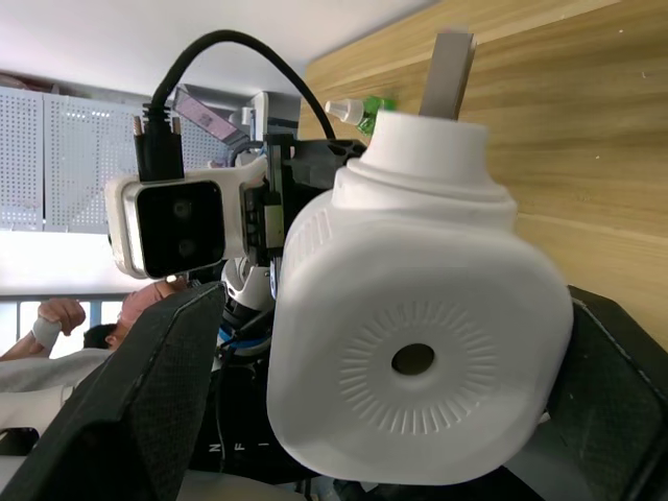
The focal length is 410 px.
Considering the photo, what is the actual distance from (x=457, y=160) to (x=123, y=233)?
0.158 m

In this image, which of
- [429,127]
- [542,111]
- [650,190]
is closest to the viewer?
[429,127]

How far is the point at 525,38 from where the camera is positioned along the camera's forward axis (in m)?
0.300

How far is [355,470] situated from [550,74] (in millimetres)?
298

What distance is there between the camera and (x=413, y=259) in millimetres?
69

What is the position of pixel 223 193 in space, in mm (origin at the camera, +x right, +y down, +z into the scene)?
(-53, -27, 197)

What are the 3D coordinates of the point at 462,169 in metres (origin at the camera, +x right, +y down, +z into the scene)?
(0.023, -0.014, 0.073)

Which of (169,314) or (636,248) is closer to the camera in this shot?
(169,314)

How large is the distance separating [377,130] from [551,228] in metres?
0.249

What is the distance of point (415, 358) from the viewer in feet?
0.274

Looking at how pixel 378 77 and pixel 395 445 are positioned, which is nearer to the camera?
pixel 395 445

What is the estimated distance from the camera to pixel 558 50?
0.908ft

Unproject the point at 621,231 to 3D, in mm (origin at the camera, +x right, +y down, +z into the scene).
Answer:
(172, -11, 241)

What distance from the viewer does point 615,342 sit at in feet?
0.215

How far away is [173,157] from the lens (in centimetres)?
18.3

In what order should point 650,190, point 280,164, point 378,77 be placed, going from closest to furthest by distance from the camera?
point 280,164
point 650,190
point 378,77

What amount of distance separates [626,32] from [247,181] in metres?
0.240

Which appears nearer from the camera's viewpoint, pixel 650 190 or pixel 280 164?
pixel 280 164

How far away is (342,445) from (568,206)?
9.89 inches

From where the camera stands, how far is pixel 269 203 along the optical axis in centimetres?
18.0

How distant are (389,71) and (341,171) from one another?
1.395 ft

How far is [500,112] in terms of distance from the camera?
12.57 inches

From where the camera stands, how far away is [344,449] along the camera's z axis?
0.087 m
